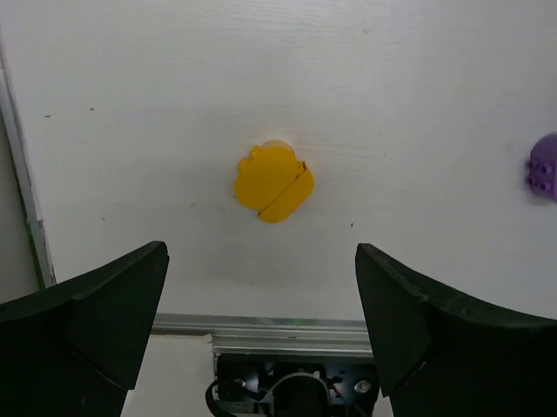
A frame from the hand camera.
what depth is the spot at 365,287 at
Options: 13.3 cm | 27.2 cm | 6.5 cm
13.3 cm

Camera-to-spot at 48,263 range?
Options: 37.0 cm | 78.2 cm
37.0 cm

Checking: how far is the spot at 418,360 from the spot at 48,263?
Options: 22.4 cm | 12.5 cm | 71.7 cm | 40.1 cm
40.1 cm

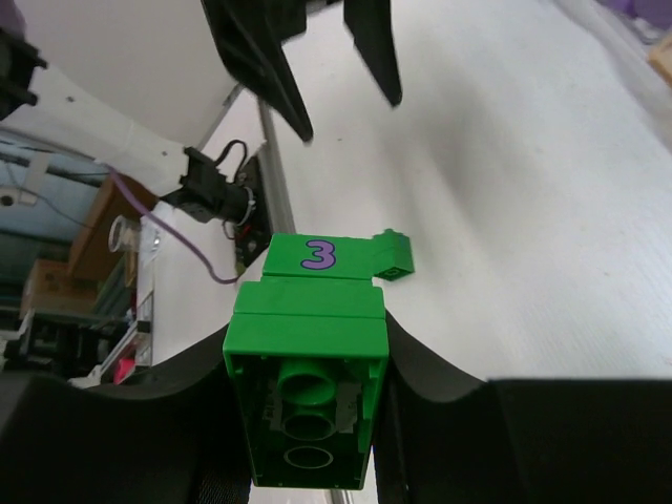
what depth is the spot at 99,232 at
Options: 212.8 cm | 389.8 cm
389.8 cm

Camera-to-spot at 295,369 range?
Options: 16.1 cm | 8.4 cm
8.4 cm

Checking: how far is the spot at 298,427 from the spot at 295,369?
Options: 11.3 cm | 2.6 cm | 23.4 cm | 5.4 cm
2.6 cm

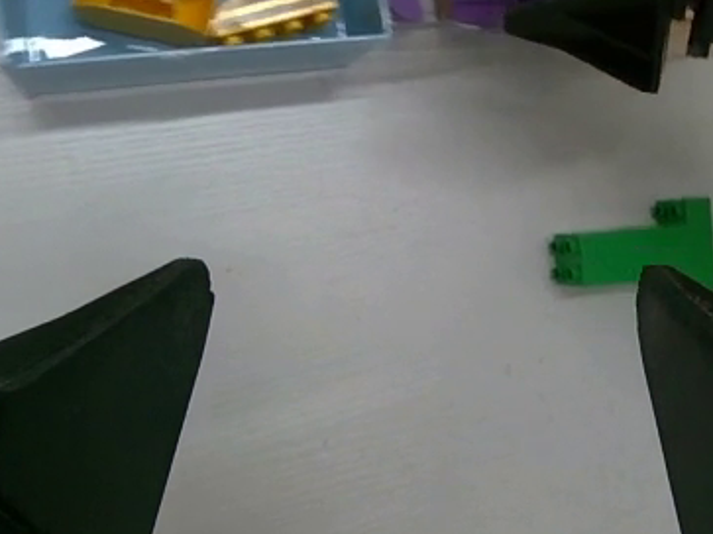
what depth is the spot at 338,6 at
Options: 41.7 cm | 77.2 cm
41.7 cm

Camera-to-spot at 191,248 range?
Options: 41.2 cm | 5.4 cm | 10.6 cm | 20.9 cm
41.2 cm

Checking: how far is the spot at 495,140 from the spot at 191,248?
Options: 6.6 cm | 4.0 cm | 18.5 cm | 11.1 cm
18.5 cm

